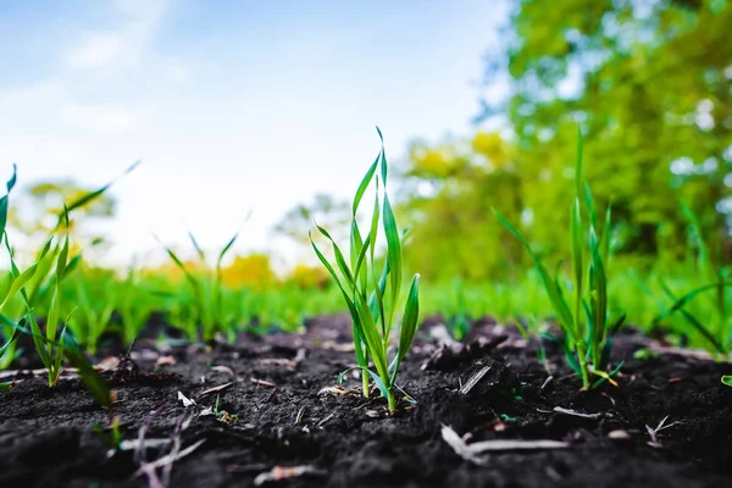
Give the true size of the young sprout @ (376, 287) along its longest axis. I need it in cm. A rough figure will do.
15 cm.
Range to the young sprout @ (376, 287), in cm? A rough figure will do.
29 cm.
